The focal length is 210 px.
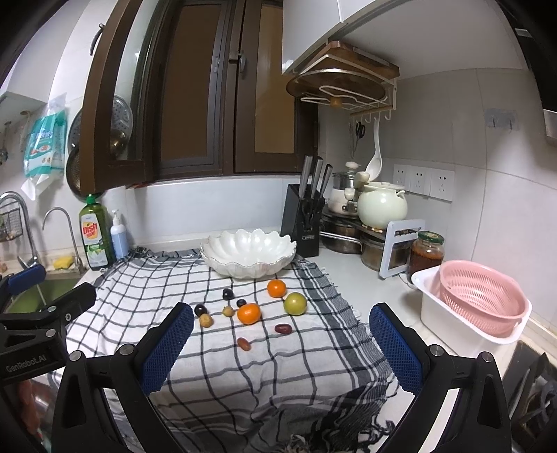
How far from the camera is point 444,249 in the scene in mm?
523

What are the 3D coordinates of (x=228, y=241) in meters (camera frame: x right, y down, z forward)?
(-0.181, 0.005, 0.716)

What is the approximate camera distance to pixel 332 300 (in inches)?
18.59

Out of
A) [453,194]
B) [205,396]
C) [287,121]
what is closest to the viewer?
[205,396]

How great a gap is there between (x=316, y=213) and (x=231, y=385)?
0.541m

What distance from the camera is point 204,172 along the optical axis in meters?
0.804

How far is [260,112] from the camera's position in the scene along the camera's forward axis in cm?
75.1

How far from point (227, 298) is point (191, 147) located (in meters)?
0.646

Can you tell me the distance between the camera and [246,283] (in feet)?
1.792

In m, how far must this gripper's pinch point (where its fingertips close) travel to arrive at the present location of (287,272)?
0.485

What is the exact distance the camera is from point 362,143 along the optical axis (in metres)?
0.684

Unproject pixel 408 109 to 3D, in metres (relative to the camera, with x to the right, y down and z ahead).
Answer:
(0.441, -0.454, 0.553)

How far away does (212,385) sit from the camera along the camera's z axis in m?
0.252

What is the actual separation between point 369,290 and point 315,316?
7.31 inches

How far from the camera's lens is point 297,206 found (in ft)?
2.087

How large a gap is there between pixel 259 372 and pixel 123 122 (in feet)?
2.650

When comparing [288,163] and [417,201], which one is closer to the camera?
[417,201]

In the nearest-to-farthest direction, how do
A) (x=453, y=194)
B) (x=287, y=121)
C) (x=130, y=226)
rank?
1. (x=453, y=194)
2. (x=130, y=226)
3. (x=287, y=121)

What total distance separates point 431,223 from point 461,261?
0.657 ft

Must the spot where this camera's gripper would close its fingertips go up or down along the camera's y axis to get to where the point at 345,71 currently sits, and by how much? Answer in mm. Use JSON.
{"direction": "up", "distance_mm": 465}

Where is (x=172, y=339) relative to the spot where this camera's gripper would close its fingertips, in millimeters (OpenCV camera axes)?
(-53, 10, -46)

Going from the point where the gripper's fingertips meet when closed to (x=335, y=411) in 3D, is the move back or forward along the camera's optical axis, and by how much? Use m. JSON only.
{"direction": "forward", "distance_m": 0.079}

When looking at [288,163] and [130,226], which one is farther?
[288,163]

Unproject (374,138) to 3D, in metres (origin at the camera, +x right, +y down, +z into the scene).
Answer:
(0.315, -0.345, 0.628)

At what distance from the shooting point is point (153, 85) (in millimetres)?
515

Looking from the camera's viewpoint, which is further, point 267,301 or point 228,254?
point 228,254

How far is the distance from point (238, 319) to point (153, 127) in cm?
81.0
